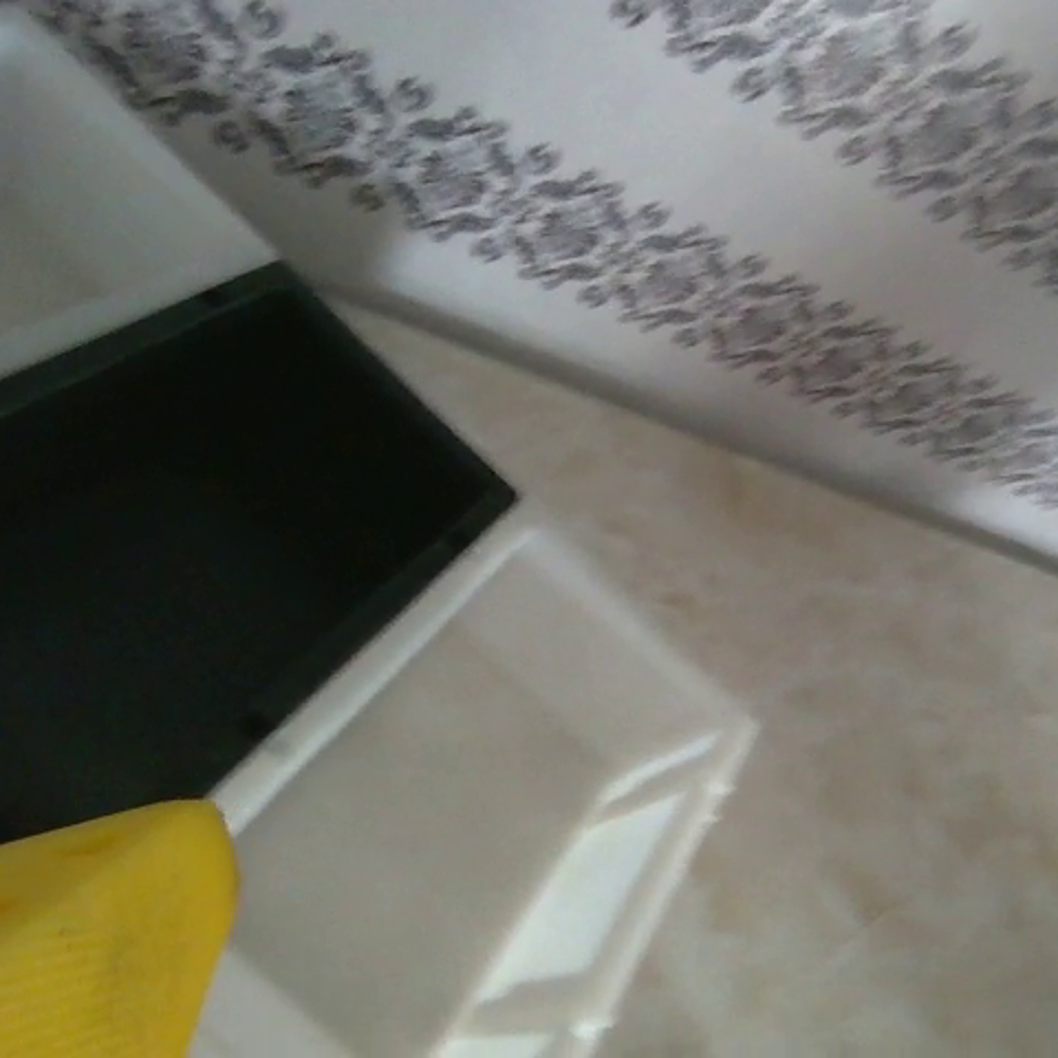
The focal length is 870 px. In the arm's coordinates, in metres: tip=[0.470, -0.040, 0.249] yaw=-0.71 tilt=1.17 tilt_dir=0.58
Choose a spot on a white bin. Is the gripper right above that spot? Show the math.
White bin: pixel (481, 838)
Going straight down, the gripper lands at: (244, 1025)
Error right in the image ≈ 0.076 m
Error up in the image ≈ 0.071 m
Image right, in the arm's axes = (cos(yaw), sin(yaw)) = (cos(-0.71), sin(-0.71)) = (0.758, -0.652)
Image up, in the arm's axes = (-sin(yaw), cos(yaw)) = (0.652, 0.758)
Move = error right × image right + error up × image up = 0.076 × (0.758, -0.652) + 0.071 × (0.652, 0.758) = (0.104, 0.004) m
New position = tip + move = (0.470, -0.040) + (0.104, 0.004) = (0.574, -0.036) m
Distance to move = √(0.104² + 0.004²) = 0.104 m
Lined up (within 0.02 m)? 0.104 ≥ 0.02, so no
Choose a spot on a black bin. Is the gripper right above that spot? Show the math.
Black bin: pixel (173, 552)
Going straight down, the gripper lands at: (244, 1025)
Error right in the image ≈ -0.056 m
Error up in the image ≈ 0.145 m
Image right, in the arm's axes = (cos(yaw), sin(yaw)) = (cos(-0.71), sin(-0.71)) = (0.758, -0.652)
Image up, in the arm's axes = (-sin(yaw), cos(yaw)) = (0.652, 0.758)
Move = error right × image right + error up × image up = -0.056 × (0.758, -0.652) + 0.145 × (0.652, 0.758) = (0.052, 0.146) m
New position = tip + move = (0.470, -0.040) + (0.052, 0.146) = (0.522, 0.106) m
Distance to move = √(0.052² + 0.146²) = 0.155 m
Lined up (within 0.02 m)? 0.155 ≥ 0.02, so no
